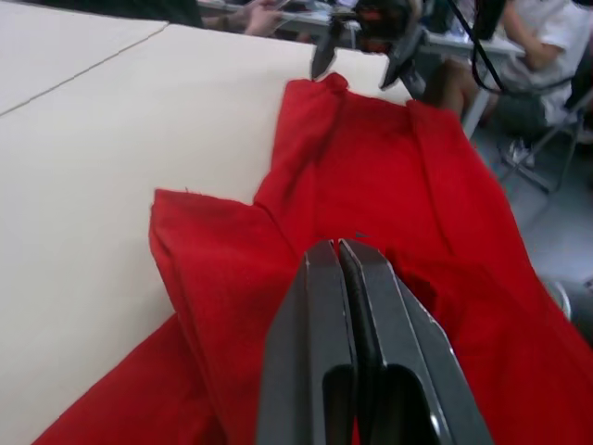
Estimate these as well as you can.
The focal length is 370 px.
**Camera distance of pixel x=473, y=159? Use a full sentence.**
By my estimate, pixel x=473, y=159 is 31.3 cm from the camera.

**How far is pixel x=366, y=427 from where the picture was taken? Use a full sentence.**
The photo places pixel x=366, y=427 at a depth of 6.2 cm.

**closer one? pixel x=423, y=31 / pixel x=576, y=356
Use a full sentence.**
Between pixel x=576, y=356 and pixel x=423, y=31, the nearer to the camera turns out to be pixel x=576, y=356.

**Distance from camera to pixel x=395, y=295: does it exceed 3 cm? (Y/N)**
Y

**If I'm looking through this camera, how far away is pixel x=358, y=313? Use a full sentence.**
Pixel x=358, y=313 sits 6.7 cm from the camera.

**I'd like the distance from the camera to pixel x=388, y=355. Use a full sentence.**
Pixel x=388, y=355 sits 5.8 cm from the camera.

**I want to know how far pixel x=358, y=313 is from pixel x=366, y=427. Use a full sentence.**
The distance of pixel x=358, y=313 from pixel x=366, y=427 is about 1.9 cm.

